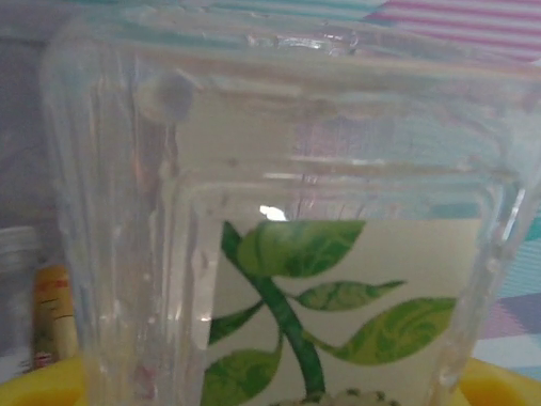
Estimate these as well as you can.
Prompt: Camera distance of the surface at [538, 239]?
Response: 38.5 cm

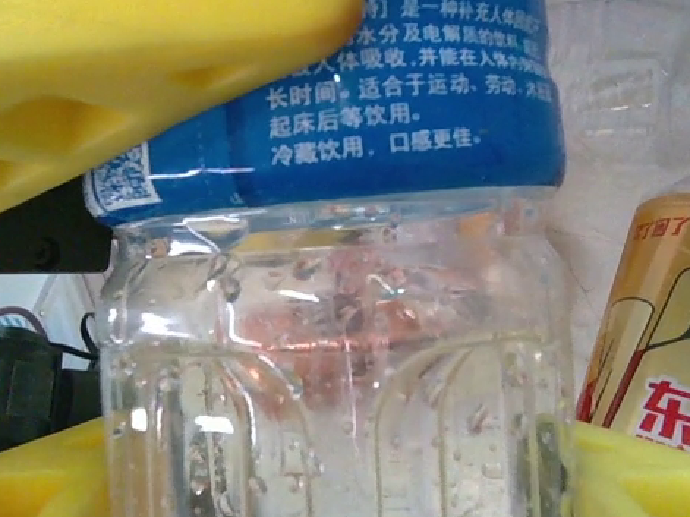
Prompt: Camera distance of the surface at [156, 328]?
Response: 6.2 cm

